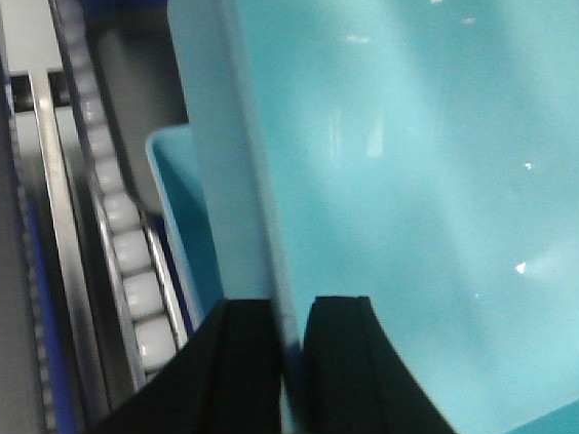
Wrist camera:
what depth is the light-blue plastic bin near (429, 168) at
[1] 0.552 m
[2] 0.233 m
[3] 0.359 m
2
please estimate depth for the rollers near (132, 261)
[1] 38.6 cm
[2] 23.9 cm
1
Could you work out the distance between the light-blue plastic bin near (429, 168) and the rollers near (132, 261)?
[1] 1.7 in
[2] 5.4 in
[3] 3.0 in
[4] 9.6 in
4
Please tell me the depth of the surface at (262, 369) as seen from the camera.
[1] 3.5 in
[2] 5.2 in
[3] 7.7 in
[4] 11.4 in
1
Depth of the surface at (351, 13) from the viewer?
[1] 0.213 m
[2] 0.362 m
1
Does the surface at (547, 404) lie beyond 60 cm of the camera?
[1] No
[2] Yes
1
